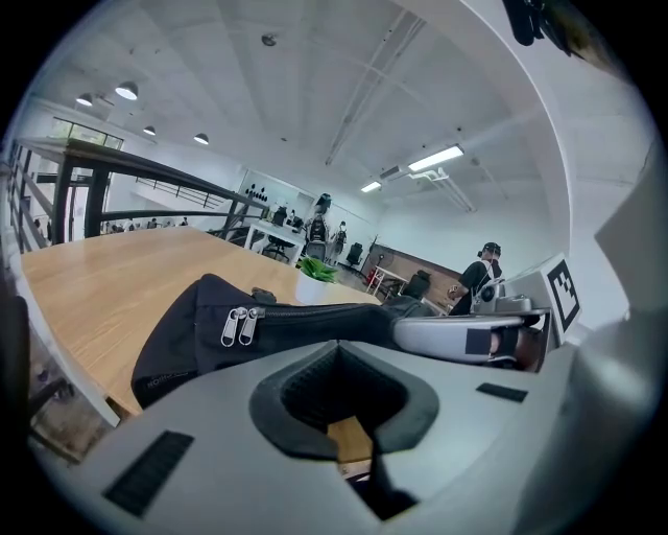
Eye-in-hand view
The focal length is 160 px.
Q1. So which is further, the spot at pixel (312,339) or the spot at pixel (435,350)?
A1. The spot at pixel (312,339)

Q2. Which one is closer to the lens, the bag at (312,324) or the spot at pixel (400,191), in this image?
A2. The bag at (312,324)

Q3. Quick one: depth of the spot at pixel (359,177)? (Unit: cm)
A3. 522 centimeters

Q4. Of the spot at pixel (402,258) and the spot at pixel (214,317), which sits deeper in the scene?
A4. The spot at pixel (402,258)

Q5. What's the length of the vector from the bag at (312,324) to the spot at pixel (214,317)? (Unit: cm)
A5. 9 centimeters

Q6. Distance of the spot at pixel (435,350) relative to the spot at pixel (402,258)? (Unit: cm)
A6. 458 centimeters

